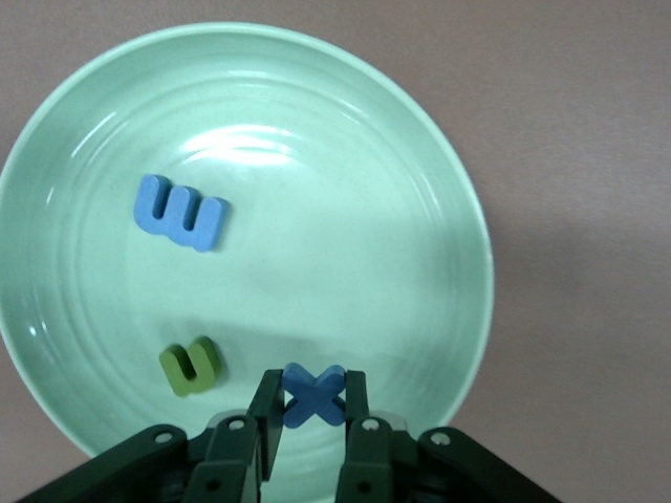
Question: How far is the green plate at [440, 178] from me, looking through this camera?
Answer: 15.1 cm

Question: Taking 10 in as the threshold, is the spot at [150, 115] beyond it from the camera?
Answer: no

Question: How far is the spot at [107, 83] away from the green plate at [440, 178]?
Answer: 12.9 cm

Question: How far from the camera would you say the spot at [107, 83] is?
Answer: 15.0 cm

